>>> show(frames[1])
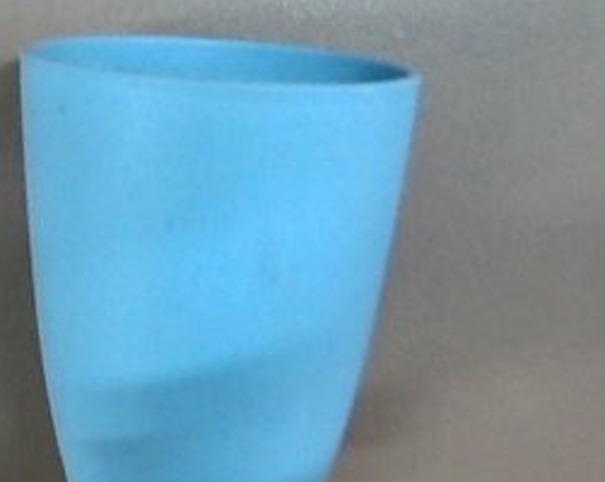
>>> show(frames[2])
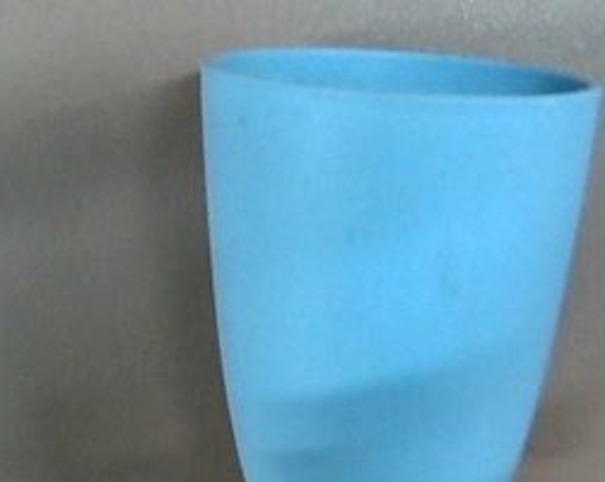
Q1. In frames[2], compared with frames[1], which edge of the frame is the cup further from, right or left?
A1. left

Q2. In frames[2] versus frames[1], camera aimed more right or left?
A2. left

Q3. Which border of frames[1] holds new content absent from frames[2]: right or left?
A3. right

